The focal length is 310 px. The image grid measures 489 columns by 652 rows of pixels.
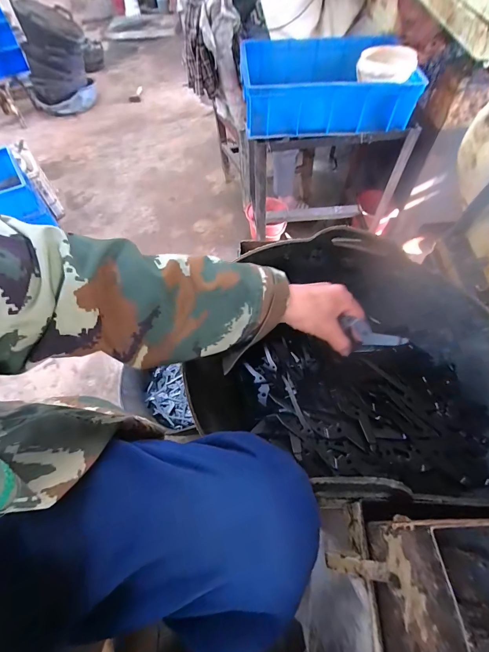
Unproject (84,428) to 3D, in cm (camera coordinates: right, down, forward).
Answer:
(-15.0, 9.6, 29.4)

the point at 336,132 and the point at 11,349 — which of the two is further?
the point at 336,132

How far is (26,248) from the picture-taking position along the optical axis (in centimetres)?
24.5

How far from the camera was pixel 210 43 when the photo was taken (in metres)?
1.124

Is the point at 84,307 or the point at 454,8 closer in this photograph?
the point at 84,307

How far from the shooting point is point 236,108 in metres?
1.378

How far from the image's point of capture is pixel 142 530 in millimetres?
216

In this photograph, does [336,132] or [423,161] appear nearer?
[336,132]

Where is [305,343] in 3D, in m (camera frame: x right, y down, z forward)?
(0.108, 0.030, 0.557)

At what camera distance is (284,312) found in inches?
14.37

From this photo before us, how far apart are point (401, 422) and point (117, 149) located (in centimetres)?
279.0

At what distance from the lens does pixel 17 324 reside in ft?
0.772

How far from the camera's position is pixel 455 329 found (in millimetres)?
485

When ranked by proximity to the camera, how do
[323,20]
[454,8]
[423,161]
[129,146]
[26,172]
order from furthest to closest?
[129,146]
[26,172]
[423,161]
[323,20]
[454,8]

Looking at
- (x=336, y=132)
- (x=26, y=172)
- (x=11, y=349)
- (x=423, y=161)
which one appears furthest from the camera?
(x=26, y=172)

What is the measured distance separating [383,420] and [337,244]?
26.0 cm

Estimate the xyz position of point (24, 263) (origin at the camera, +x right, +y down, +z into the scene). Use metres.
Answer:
(-0.164, -0.047, 0.235)

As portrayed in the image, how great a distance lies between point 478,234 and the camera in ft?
1.949

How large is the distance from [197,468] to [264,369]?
31.4cm

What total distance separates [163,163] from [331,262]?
7.430 feet

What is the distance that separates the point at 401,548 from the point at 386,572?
0.140 feet

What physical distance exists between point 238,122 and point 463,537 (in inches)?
63.61

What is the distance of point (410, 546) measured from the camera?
10.98 inches
